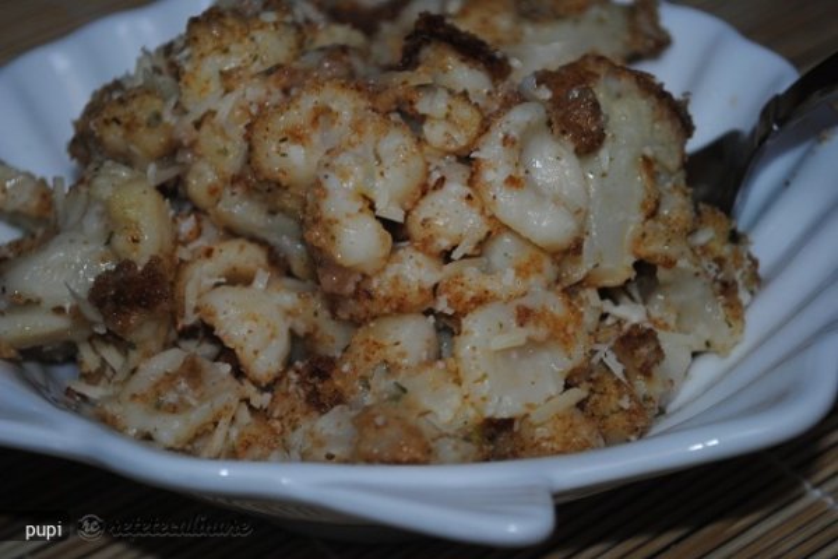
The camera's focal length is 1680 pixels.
Q: Tell me how wide the cauliflower floret @ (531, 178) is. [centimetres]
A: about 2.1 cm
Q: how long is the cauliflower floret @ (531, 178)
[centimetres]
A: about 3.0 cm
